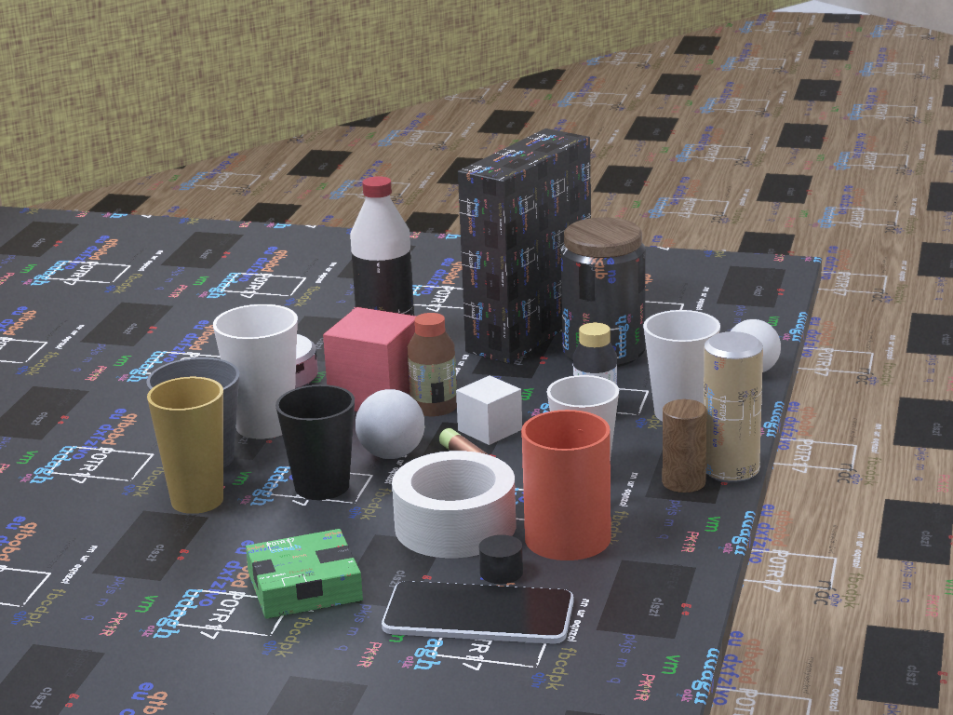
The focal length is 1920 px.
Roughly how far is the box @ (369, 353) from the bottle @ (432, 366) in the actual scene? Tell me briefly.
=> 0.06 m
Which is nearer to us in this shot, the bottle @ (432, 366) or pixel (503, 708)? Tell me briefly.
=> Pixel (503, 708), by the look of it.
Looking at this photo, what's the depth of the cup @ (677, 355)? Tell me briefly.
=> 1.85 m, roughly.
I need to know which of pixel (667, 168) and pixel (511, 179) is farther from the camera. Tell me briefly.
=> Pixel (667, 168), I'd say.
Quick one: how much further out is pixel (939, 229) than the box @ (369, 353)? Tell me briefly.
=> Roughly 2.50 m farther from the camera.
